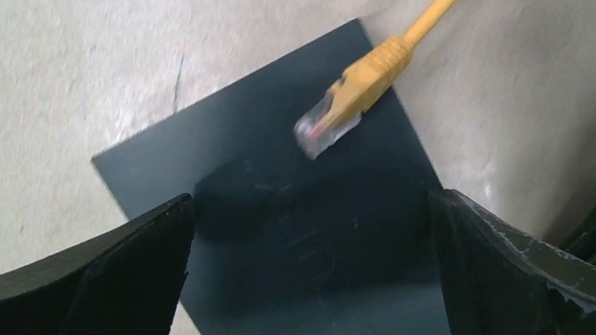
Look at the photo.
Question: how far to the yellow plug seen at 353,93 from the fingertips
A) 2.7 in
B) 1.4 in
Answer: B

